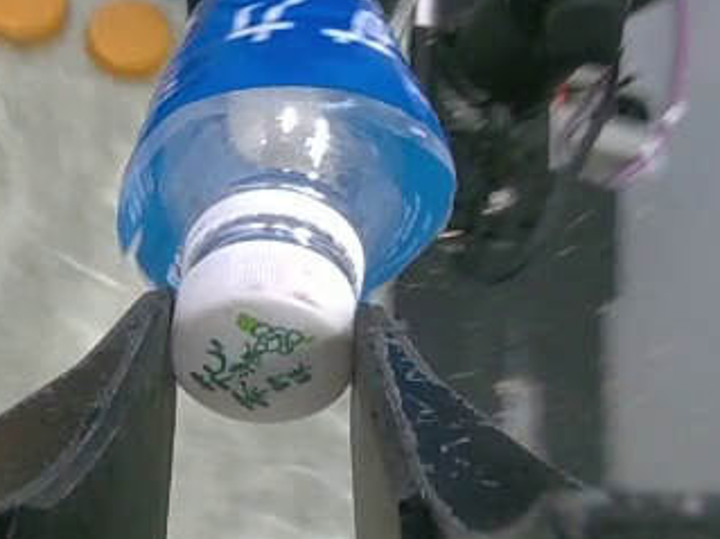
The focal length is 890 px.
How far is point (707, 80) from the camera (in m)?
0.536
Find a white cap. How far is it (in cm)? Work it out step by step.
Position in the image: (262, 316)
Opposite edges: (253, 421), (281, 191)
Size in pixels = √((281 − 253)² + (421 − 191)²) = 232 px
Physical size ≈ 3.7 cm
Distance from the camera = focal length × physical size ÷ size in pixels = 890 × 3.7 ÷ 232 = 14.2 cm
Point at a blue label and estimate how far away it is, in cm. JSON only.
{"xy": [290, 16], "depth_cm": 15.5}
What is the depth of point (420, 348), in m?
0.408
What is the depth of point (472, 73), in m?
0.449
